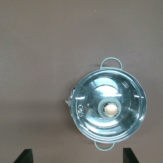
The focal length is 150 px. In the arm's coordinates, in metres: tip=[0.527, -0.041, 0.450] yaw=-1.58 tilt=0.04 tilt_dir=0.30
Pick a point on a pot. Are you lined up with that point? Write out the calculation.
Pot: at (109, 105)
Going straight down, the gripper lands at: (85, 102)
Gap right in the image ≈ 0.075 m
Gap up in the image ≈ 0.003 m
Image right, in the arm's axes = (cos(yaw), sin(yaw)) = (cos(-1.58), sin(-1.58)) = (-0.009, -1.000)
Image up, in the arm's axes = (-sin(yaw), cos(yaw)) = (1.000, -0.009)
Move = gap right × image right + gap up × image up = 0.075 × (-0.009, -1.000) + 0.003 × (1.000, -0.009) = (0.002, -0.075) m
Goal = tip + move = (0.527, -0.041) + (0.002, -0.075) = (0.529, -0.116) m
Length of the move = √(0.002² + (-0.075)²) = 0.075 m
Lined up (within 0.02 m)? 0.075 ≥ 0.02, so no
